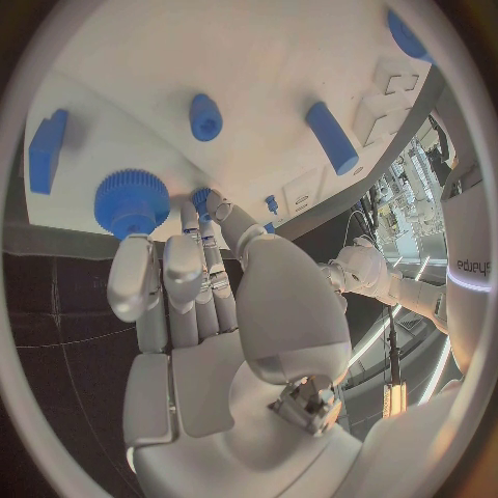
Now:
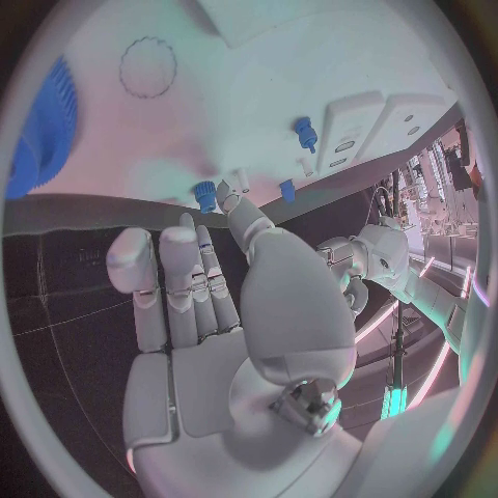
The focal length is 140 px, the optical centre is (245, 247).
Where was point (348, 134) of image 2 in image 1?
[300, 195]
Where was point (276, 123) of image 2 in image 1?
[254, 202]
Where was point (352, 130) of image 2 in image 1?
[302, 192]
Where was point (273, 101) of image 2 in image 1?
[251, 195]
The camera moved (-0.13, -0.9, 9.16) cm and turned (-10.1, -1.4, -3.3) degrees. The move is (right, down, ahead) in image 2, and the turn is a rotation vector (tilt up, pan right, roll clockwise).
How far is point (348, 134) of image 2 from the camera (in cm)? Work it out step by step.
Same point in image 1: (300, 195)
Lens distortion: too large to triangulate
Estimated depth: about 9.4 cm
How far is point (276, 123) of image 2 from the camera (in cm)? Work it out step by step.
Same point in image 1: (254, 202)
Lens distortion: too large to triangulate
Estimated depth: about 8.5 cm
